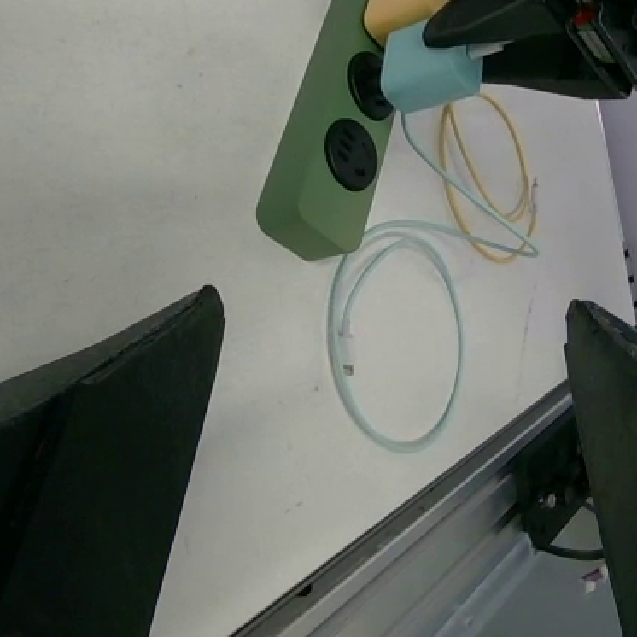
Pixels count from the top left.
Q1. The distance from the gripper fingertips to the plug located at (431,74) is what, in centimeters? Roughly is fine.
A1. 19

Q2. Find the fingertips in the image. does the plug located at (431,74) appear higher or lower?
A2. higher

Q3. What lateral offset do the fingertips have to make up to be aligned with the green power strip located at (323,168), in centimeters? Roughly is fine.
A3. left: 4

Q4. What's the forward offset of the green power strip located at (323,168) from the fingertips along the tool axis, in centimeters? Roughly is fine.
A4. 14

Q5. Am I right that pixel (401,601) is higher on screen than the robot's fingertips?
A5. no

